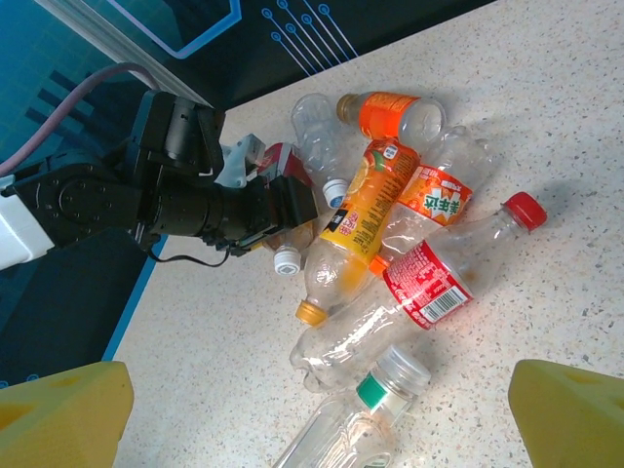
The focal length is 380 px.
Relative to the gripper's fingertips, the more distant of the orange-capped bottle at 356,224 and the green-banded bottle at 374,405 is the orange-capped bottle.
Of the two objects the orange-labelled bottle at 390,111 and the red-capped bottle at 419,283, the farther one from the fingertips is the orange-labelled bottle.
